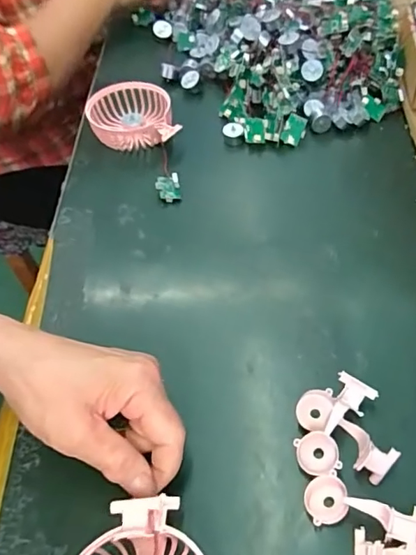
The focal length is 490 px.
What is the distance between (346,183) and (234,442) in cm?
29.1

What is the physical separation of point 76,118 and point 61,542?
0.67 metres

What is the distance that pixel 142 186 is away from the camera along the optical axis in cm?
53.5

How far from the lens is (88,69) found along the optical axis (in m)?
0.81

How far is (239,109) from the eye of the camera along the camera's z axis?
57.0cm

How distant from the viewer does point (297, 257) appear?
444mm

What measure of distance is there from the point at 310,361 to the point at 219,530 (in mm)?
138

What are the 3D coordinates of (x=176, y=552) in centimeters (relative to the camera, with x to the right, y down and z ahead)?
(-1.7, 17.4, 30.9)

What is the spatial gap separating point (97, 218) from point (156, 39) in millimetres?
341

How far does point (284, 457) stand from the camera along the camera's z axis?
33.3 cm

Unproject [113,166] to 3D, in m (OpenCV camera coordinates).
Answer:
(-0.095, -0.117, 0.559)

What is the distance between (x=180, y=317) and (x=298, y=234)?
137 mm

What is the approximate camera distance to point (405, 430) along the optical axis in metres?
0.34

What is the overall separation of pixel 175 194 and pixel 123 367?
0.24 m

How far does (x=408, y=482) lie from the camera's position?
312 millimetres

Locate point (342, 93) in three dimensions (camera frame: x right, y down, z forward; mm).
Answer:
(158, -209, 556)

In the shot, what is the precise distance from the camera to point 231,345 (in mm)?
395

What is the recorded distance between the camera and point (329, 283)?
16.68 inches
